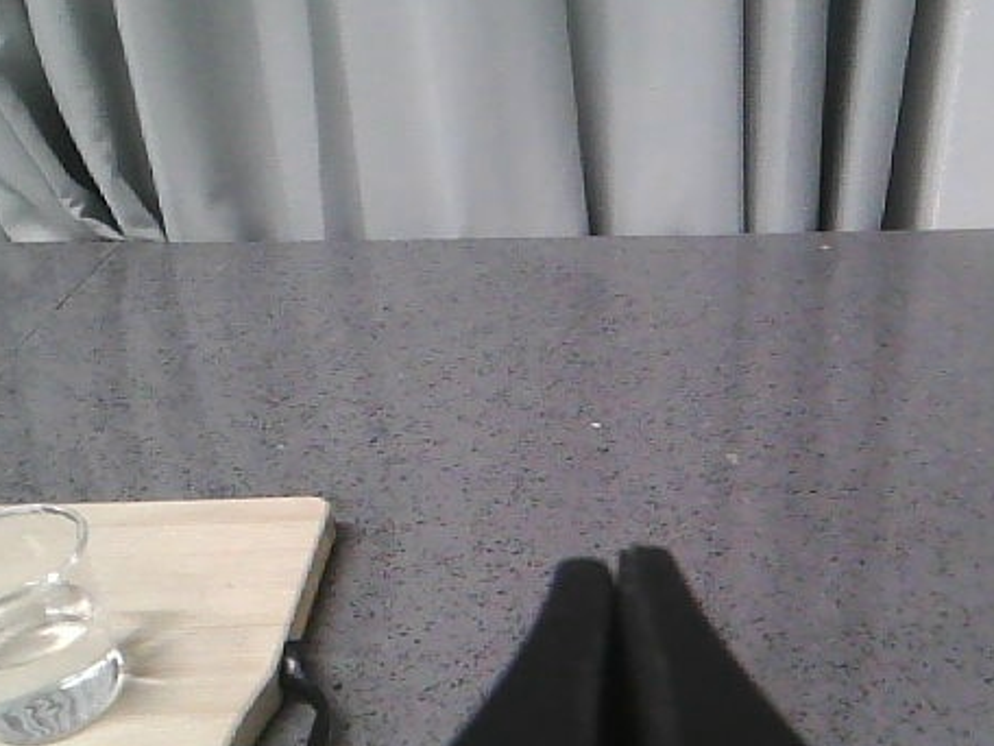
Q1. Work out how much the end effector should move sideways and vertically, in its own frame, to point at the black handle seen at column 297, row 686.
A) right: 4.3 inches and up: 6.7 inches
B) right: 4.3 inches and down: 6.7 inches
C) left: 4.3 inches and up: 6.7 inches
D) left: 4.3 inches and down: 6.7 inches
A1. D

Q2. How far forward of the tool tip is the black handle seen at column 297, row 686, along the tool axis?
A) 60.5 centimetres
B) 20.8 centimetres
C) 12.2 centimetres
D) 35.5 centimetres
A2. B

